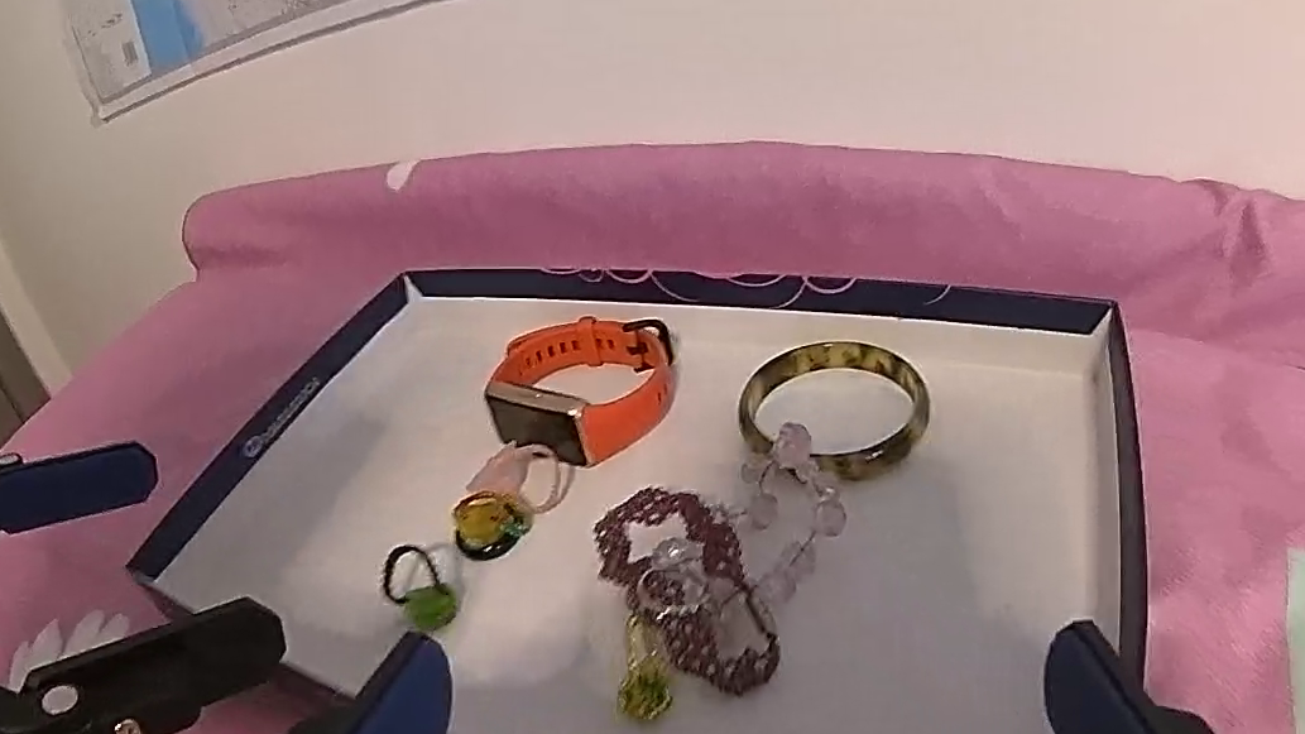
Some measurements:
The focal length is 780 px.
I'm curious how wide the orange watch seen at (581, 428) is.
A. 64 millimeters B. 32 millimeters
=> A
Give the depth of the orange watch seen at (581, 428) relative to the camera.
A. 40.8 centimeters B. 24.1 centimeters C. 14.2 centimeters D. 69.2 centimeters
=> B
